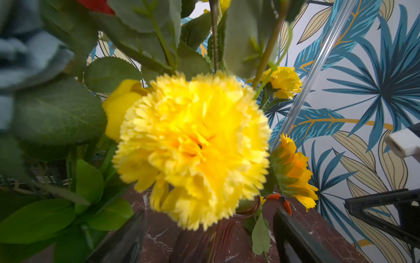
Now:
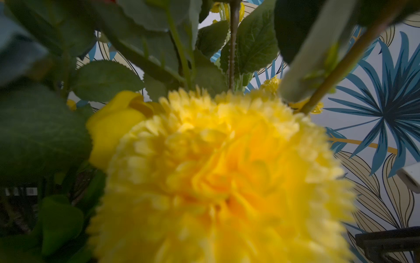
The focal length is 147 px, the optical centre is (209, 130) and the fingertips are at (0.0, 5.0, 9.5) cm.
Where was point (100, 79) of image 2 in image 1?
[106, 73]
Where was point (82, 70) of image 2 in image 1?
[90, 66]
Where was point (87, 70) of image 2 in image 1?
[95, 67]
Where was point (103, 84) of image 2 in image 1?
[108, 77]
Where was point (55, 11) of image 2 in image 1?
[67, 19]
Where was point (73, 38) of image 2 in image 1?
[82, 40]
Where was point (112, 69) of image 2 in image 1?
[115, 64]
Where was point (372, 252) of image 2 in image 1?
[355, 208]
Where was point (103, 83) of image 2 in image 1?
[108, 76]
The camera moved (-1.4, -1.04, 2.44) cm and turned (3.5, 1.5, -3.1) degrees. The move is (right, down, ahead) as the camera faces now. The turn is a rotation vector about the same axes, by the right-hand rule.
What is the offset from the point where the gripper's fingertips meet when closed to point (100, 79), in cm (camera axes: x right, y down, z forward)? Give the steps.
Same point in image 1: (106, 73)
Lens distortion: small
Without the rotation = (106, 73) rotated by (-3.5, -1.5, 3.1) degrees = (106, 77)
Parallax in x = 106 - 100 = 6 px, too small to triangulate
Depth ≈ 11.5 cm
Right of the camera ≈ -8.5 cm
Down from the camera ≈ -3.8 cm
Offset = (right, down, depth) - fingertips = (-8.5, -3.8, 11.5) - (0.0, 5.0, 9.5) = (-8.5, -8.8, 2.0) cm
Would the fingertips close on that exact spot? no
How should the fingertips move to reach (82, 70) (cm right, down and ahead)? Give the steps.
Same point in image 1: (90, 66)
Lens distortion: small
Without the rotation = (90, 66) rotated by (-3.5, -1.5, 3.1) degrees = (90, 69)
Parallax in x = 90 - 82 = 8 px, too small to triangulate
Depth ≈ 10.8 cm
Right of the camera ≈ -9.4 cm
Down from the camera ≈ -4.2 cm
Offset = (right, down, depth) - fingertips = (-9.4, -4.2, 10.8) - (0.0, 5.0, 9.5) = (-9.4, -9.2, 1.3) cm
Would the fingertips close on that exact spot? no
